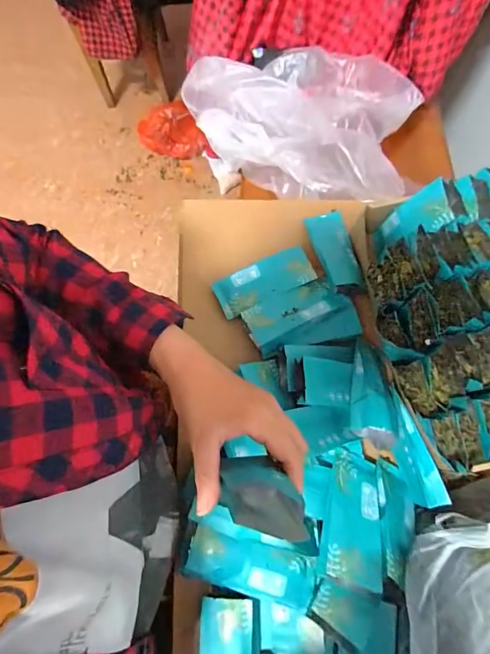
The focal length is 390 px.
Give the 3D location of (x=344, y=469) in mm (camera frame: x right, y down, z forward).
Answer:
(112, 162, 441)

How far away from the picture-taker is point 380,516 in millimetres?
414

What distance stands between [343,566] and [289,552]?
0.169 feet

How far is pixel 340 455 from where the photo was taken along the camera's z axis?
453 millimetres

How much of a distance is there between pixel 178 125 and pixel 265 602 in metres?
1.24

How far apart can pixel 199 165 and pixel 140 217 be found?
10.57 inches

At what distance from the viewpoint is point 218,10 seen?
0.74 meters

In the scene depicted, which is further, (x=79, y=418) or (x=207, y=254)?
(x=207, y=254)

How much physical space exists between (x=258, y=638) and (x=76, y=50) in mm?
1666

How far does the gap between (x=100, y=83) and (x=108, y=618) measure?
166.6 cm

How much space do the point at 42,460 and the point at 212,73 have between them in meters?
0.61

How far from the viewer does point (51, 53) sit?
1.34 metres

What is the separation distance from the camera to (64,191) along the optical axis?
125.7cm

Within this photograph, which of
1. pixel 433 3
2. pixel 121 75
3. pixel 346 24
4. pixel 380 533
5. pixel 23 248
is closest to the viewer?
pixel 23 248

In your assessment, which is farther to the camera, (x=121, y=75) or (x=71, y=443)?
(x=121, y=75)

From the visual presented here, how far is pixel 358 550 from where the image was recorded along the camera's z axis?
1.248 feet

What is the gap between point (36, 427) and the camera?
0.741 feet

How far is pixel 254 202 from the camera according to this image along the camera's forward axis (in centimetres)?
57.0

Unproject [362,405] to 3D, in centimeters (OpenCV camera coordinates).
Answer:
(13.0, 8.7, 43.3)

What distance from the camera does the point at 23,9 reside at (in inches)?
50.04

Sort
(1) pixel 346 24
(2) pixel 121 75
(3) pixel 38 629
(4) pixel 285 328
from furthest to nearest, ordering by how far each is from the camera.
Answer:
1. (2) pixel 121 75
2. (1) pixel 346 24
3. (4) pixel 285 328
4. (3) pixel 38 629

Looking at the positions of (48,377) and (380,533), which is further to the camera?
(380,533)

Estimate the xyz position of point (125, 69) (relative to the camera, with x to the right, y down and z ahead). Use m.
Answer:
(-0.442, -0.946, 1.406)
